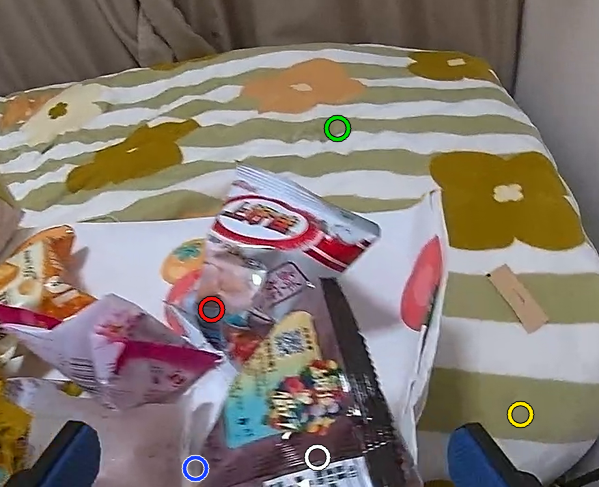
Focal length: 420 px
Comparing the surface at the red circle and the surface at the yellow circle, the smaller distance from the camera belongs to the surface at the red circle.
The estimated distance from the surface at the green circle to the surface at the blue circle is 70.2cm.
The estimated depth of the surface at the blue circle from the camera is 19.5cm.
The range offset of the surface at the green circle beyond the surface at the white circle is 68.1cm.
